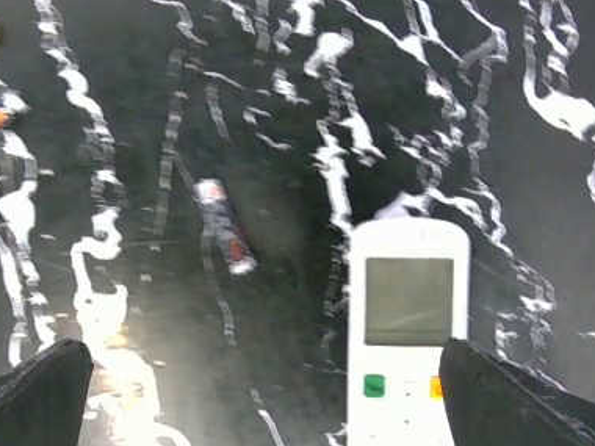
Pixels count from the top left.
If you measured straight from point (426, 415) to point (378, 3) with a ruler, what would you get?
about 174 mm
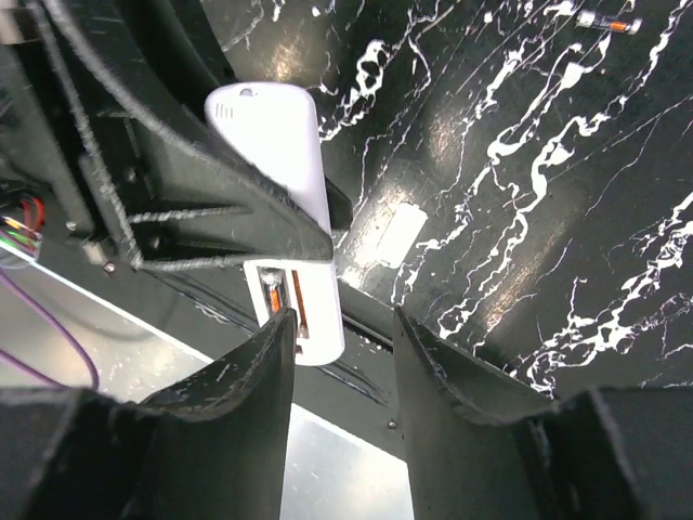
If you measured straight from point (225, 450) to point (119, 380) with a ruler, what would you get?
about 532 mm
